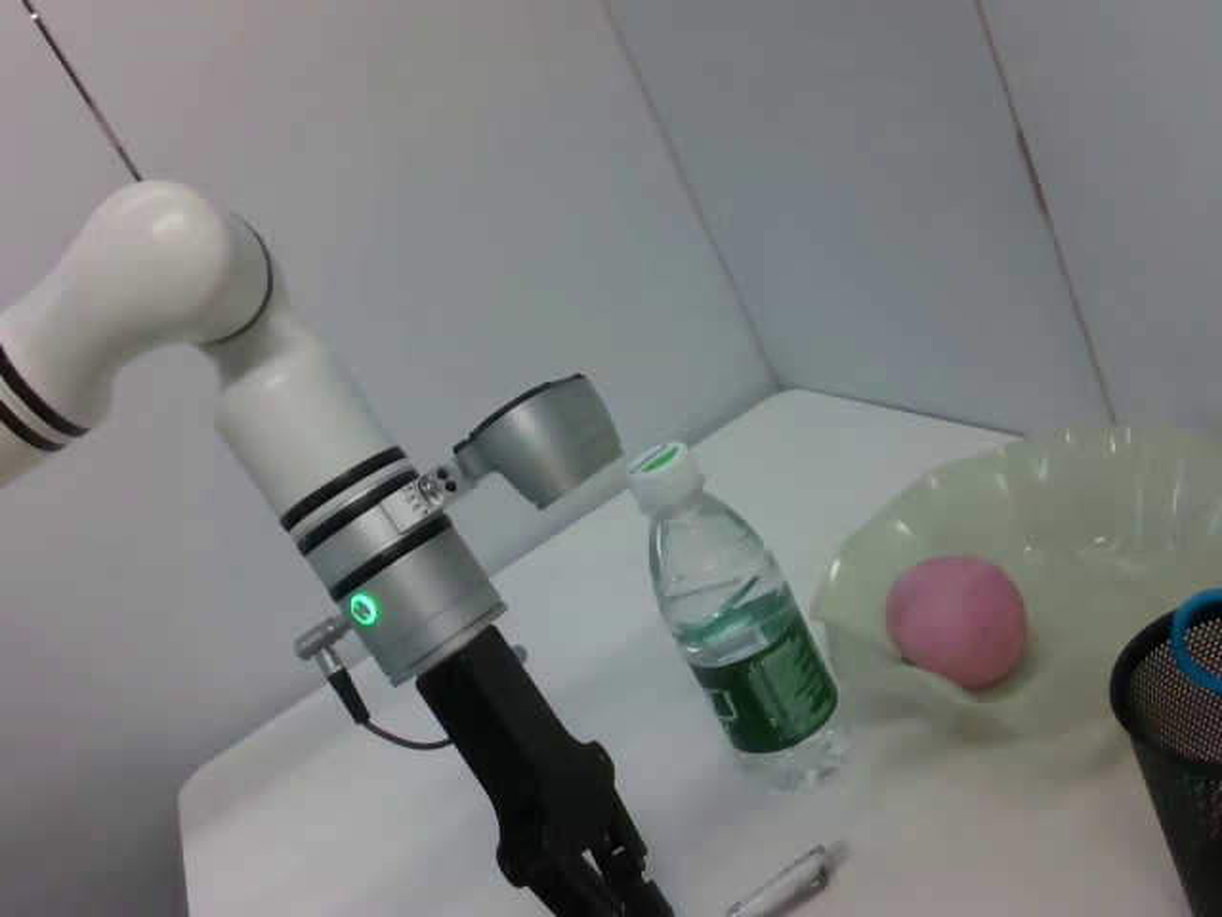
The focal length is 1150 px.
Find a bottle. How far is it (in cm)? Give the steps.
Pixel: (732, 612)
Endpoints: (646, 451), (820, 781)
Span in pixels = √((820 - 646)² + (781 - 451)²) = 373 px
Physical span ≈ 18.0 cm
Depth = focal length · physical span / span in pixels = 1150 · 18.0 / 373 = 55.5 cm
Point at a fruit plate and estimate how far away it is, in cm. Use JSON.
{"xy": [1100, 520], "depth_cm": 60.6}
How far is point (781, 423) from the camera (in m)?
0.959
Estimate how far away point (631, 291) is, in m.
0.966
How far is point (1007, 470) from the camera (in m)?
0.638
